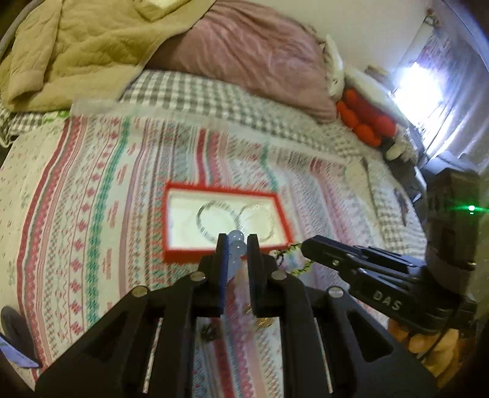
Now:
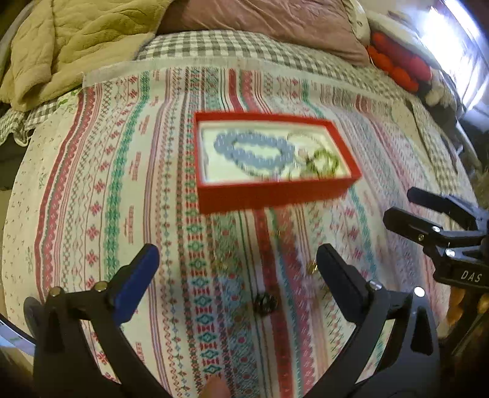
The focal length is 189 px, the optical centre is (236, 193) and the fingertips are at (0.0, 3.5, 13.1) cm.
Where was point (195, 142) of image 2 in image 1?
[163, 203]
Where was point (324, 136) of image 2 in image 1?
[270, 207]
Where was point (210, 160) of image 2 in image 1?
[175, 224]
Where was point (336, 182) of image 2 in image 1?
[272, 248]
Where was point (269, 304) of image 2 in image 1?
[213, 333]
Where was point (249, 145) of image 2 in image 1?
[207, 214]
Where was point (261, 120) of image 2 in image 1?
[219, 192]
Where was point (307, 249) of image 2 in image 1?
[244, 295]
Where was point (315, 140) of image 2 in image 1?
[262, 211]
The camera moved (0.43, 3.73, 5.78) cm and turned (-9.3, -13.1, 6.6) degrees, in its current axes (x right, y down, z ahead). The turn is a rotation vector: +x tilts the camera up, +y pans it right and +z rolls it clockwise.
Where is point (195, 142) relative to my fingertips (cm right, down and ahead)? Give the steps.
In image 1: (163, 203)
Lens distortion: too large to triangulate
Depth by eye ≈ 15.9 cm
Right of the camera ≈ -3.6 cm
Down from the camera ≈ -4.5 cm
From the fingertips = (right, down, depth) - fingertips = (-3.6, -4.5, 15.9) - (0.0, 3.5, 13.1) = (-3.6, -8.0, 2.8) cm
Would the fingertips close on that exact spot? no
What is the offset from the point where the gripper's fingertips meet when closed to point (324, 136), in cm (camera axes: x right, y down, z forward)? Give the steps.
In image 1: (270, 207)
Lens distortion: too large to triangulate
Depth by eye ≈ 21.5 cm
Right of the camera ≈ 11.3 cm
Down from the camera ≈ -7.4 cm
From the fingertips = (right, down, depth) - fingertips = (11.3, -7.4, 21.5) - (0.0, 3.5, 13.1) = (11.3, -10.9, 8.4) cm
Would the fingertips close on that exact spot? no
